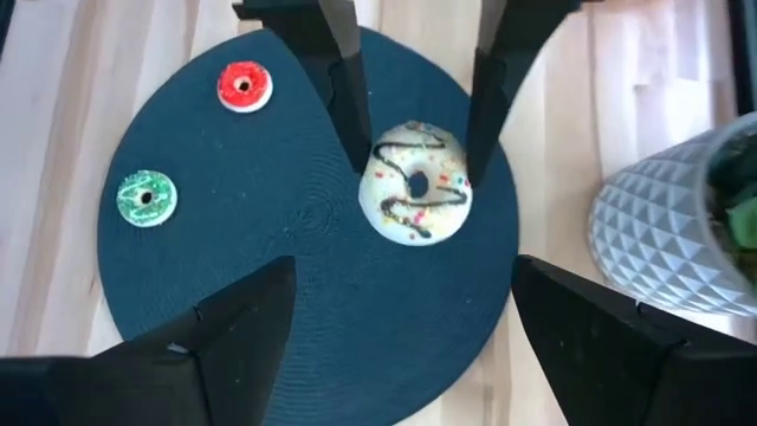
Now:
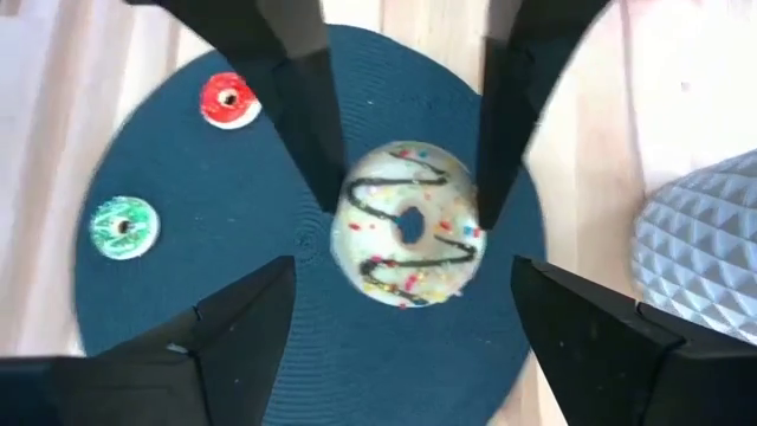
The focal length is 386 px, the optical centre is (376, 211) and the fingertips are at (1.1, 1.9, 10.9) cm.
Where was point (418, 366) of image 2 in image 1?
[408, 319]
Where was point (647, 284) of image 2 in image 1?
[610, 258]
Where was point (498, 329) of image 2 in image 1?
[478, 288]
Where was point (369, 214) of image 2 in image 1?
[390, 167]
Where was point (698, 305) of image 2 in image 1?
[663, 277]
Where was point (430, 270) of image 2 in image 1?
[433, 209]
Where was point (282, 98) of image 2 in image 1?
[333, 87]
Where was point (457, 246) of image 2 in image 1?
[453, 192]
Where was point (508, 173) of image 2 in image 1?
[488, 147]
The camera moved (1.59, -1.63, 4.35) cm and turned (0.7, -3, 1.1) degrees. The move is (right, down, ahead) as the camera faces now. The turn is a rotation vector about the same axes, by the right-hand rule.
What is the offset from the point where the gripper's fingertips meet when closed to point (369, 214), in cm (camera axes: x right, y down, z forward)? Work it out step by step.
Match in image 1: (390, 167)
Lens distortion: small
Without the rotation = (390, 167) rotated by (-0.7, 3, -1.1) degrees = (409, 171)
Disparity in y = 171 - 214 = -43 px
Pixels from centre = 171 - 211 = -40 px
Depth = (focal length * move down - pixels from centre * move ahead) / disparity = (386 * (-1.63) - (-40) * 4.35) / (-43) = (-629.18 - (-174)) / (-43) = -455.18 / (-43) = 10.6 cm
Right of the camera = (x - centre x) * depth / focal length = (369 - 376) * 10.6 / 386 = -0.2 cm
Down from the camera = (y - centre y) * depth / focal length = (214 - 211) * 10.6 / 386 = 0.1 cm
From the fingertips = (right, down, depth) - fingertips = (-0.2, 0.1, 10.6) - (1.1, 1.9, 10.9) = (-1.3, -1.8, -0.3) cm
Is that point where the fingertips would close? maybe
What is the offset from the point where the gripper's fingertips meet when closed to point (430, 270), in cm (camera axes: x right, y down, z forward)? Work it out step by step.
Match in image 1: (433, 209)
Lens distortion: small
Without the rotation = (433, 209) rotated by (-0.7, 3, -1.1) degrees = (454, 212)
Disparity in y = 212 - 270 = -58 px
Pixels from centre = 212 - 211 = 1 px
Depth = (focal length * move down - pixels from centre * move ahead) / disparity = (386 * (-1.63) - 1 * 4.35) / (-58) = (-629.18 - 4.35) / (-58) = -633.53 / (-58) = 10.9 cm
Right of the camera = (x - centre x) * depth / focal length = (430 - 376) * 10.9 / 386 = 1.5 cm
Down from the camera = (y - centre y) * depth / focal length = (270 - 211) * 10.9 / 386 = 1.7 cm
From the fingertips = (right, down, depth) - fingertips = (1.5, 1.7, 10.9) - (1.1, 1.9, 10.9) = (0.4, -0.2, 0.0) cm
Is that point where the fingertips would close? yes
